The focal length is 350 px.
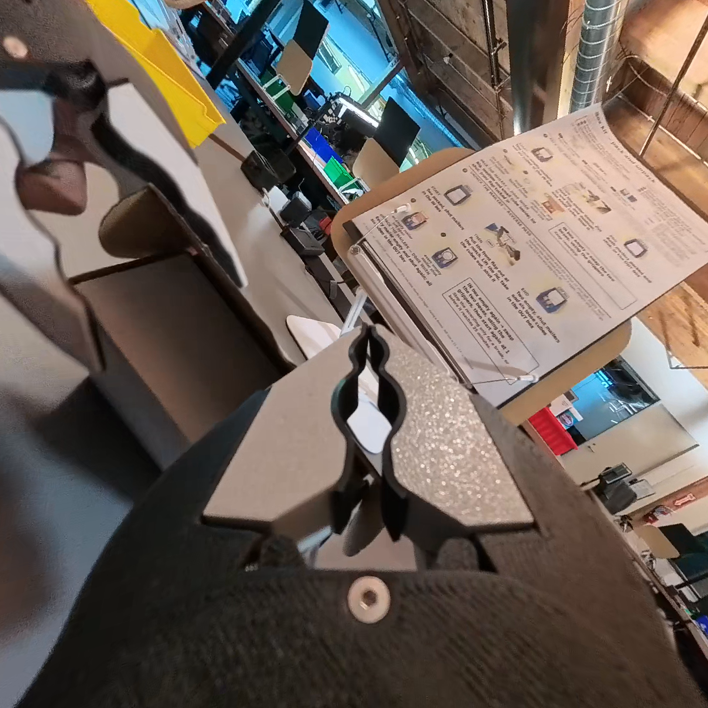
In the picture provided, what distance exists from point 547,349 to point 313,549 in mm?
307

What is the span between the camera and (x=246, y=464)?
76 millimetres

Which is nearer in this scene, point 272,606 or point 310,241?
point 272,606

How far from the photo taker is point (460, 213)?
0.435 m

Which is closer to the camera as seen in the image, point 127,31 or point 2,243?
point 2,243

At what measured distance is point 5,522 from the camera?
0.160 meters

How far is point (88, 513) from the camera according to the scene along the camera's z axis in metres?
0.184

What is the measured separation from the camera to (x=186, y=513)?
6.6 centimetres

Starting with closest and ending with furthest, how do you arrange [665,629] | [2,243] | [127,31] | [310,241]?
[665,629] → [2,243] → [127,31] → [310,241]

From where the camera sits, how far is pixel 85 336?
143 millimetres

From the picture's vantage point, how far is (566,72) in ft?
10.579

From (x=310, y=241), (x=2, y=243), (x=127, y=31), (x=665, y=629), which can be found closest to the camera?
(x=665, y=629)

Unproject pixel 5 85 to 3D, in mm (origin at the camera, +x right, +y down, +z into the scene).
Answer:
(-133, -103, 142)

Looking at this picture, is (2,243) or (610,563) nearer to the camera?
(610,563)

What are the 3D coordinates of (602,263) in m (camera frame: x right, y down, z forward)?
(0.300, -0.107, 0.408)

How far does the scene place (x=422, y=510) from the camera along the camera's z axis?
0.222ft

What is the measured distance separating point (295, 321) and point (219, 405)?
1.173 ft

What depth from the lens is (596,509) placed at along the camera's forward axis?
63mm

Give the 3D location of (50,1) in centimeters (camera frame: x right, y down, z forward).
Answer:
(-11.8, -13.7, 14.5)

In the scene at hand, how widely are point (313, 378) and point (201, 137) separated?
541 mm

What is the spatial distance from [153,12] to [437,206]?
4.389 feet

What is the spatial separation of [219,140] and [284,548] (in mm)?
945

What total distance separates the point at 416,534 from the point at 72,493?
19.4 centimetres
